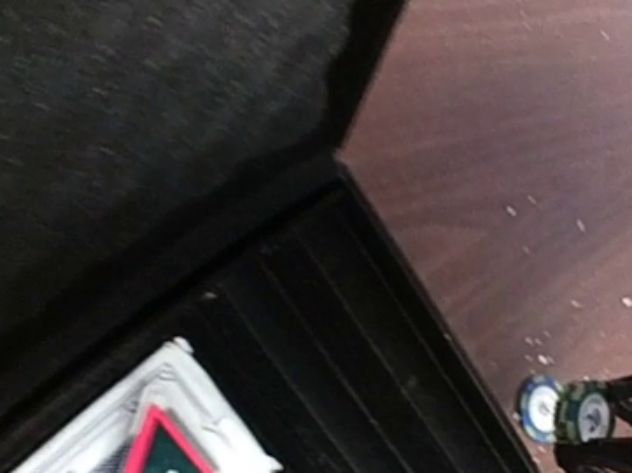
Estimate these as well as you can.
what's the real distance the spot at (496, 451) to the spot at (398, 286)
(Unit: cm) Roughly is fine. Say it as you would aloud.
Ten centimetres
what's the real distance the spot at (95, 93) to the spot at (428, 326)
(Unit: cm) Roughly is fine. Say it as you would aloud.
Eighteen centimetres
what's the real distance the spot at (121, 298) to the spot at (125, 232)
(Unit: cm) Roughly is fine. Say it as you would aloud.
Two centimetres
